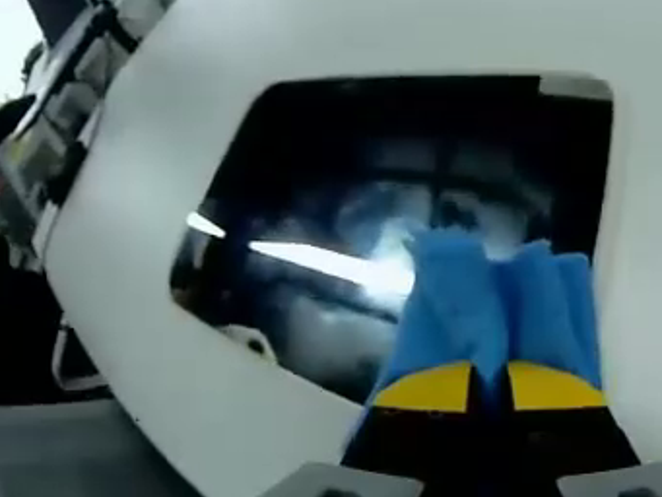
Question: Which one is closer to the lens, the blue cleaning cloth at (486, 309) or the spot at (144, 340), in this image?
Answer: Looks like the blue cleaning cloth at (486, 309).

Question: How far into the scene is the spot at (431, 299), counting from the camera (cm)?
Answer: Somewhere near 12.0 cm.

Question: How long would a straight line from the blue cleaning cloth at (486, 309) to the spot at (639, 332) be (cm)?
Answer: 5.5 cm

